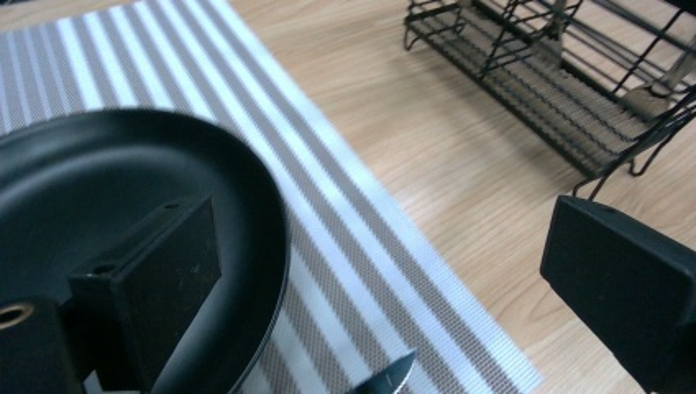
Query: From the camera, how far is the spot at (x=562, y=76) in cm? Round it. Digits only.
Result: 30
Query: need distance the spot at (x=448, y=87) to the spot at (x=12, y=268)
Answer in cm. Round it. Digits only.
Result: 32
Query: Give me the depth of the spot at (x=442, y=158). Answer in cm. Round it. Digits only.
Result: 26
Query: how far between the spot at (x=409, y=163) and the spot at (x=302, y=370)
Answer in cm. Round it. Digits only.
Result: 15
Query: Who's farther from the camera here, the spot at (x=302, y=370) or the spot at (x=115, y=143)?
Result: spot at (x=115, y=143)
